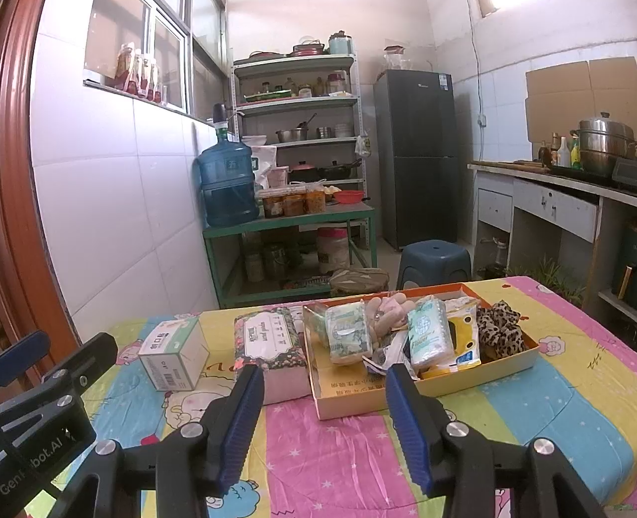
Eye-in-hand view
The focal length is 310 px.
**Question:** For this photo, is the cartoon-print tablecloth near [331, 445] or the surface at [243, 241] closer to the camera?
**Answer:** The cartoon-print tablecloth near [331, 445]

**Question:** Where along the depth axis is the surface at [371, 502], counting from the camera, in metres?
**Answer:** Around 0.196 m

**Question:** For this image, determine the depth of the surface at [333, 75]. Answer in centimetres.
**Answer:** Around 238.8 cm

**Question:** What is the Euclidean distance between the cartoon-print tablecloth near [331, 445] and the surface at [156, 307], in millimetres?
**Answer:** Around 761 mm

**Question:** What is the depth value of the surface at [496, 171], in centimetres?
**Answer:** Around 120.5 cm

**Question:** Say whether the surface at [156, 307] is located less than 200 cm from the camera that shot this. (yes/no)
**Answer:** Yes

